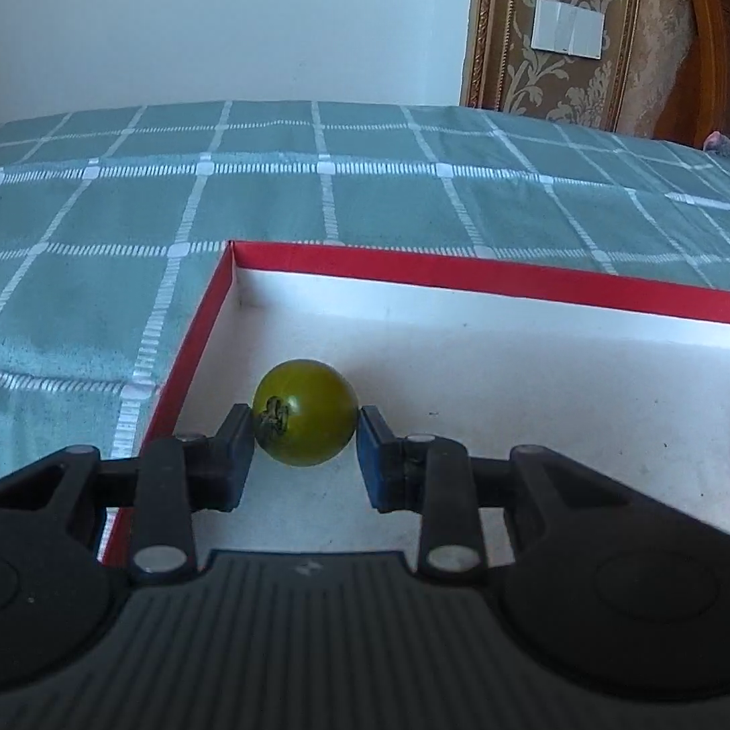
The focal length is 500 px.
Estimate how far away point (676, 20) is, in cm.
78.1
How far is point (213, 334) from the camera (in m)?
0.20
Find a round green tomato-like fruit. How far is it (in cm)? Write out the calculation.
Pixel: (305, 406)
Opposite edges: (305, 359), (305, 465)
Span in the image = 465 − 359 = 106 px
Actual span ≈ 3.2 cm
Depth = focal length × actual span ÷ span in the image = 500 × 3.2 ÷ 106 = 15.1 cm
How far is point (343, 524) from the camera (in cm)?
15.1
